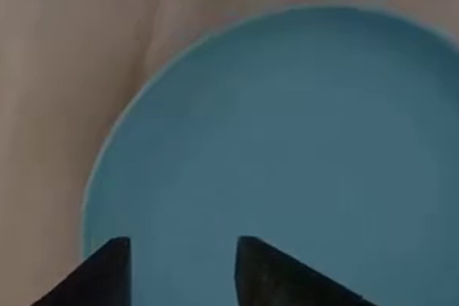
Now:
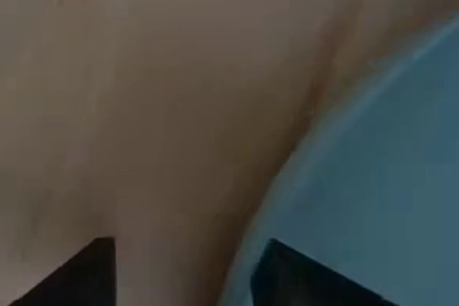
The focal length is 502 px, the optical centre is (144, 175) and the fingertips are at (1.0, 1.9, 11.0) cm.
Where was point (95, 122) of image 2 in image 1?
[8, 129]
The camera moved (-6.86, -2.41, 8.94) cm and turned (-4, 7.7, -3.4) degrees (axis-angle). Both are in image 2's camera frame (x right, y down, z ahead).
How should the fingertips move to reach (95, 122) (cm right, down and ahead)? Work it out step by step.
In image 1: (8, 129)
Lens distortion: small
With the camera's turn undone = (8, 129) rotated by (4, -7.7, 3.4) degrees = (-65, 80)
Disparity in x = -65 - 95 = -160 px
Pixels from centre = -65 - 144 = -209 px
Depth = (focal length × move right - pixels from centre × move ahead) / disparity = (502 × (-6.86) - (-209) × 8.94) / (-160) = (-3443.72 - (-1868.46)) / (-160) = -1575.26 / (-160) = 9.8 cm
Right of the camera = (x - centre x) × depth / focal length = (95 - 144) × 9.8 / 502 = -1.0 cm
Down from the camera = (y - centre y) × depth / focal length = (122 - 175) × 9.8 / 502 = -1.0 cm
From the fingertips = (right, down, depth) - fingertips = (-1.0, -1.0, 9.8) - (1.0, 1.9, 11.0) = (-2.0, -2.9, -1.2) cm
Is that point where the fingertips would close? no
